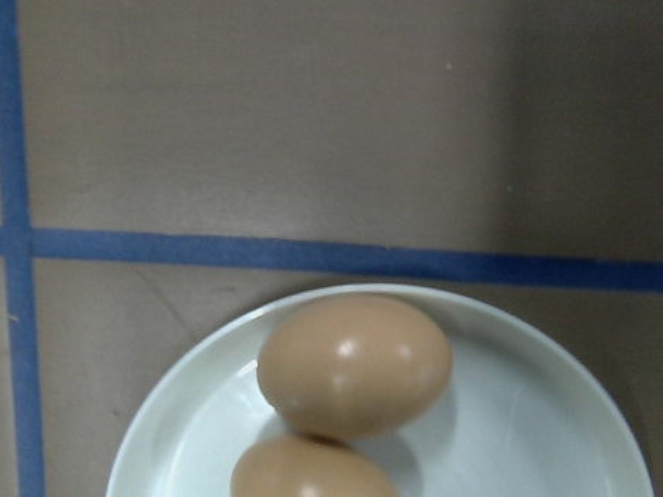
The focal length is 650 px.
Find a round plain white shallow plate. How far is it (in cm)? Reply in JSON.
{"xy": [521, 476], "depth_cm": 21.8}
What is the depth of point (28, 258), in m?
0.22
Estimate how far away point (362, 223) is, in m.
0.21
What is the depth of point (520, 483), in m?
0.22
